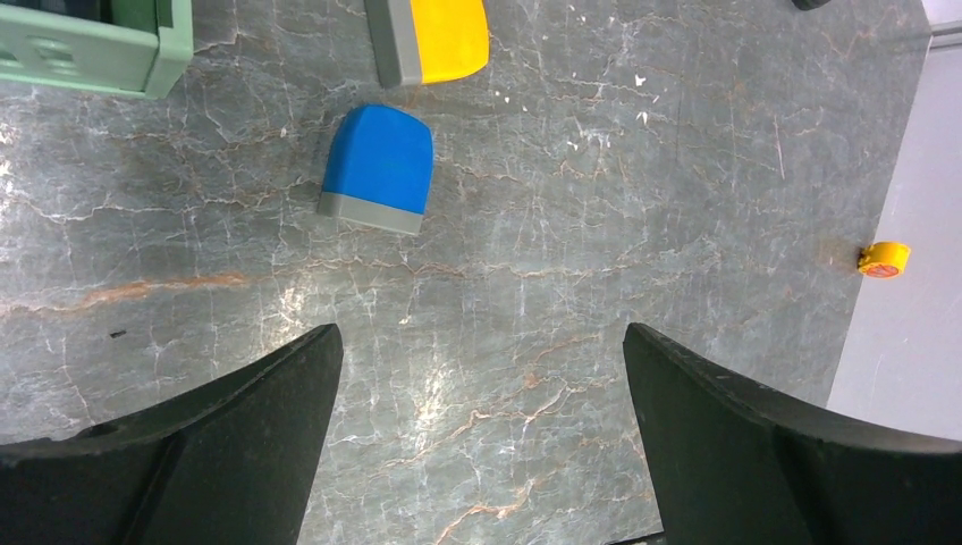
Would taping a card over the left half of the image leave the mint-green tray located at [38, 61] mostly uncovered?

no

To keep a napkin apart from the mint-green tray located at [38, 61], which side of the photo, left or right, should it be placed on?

right

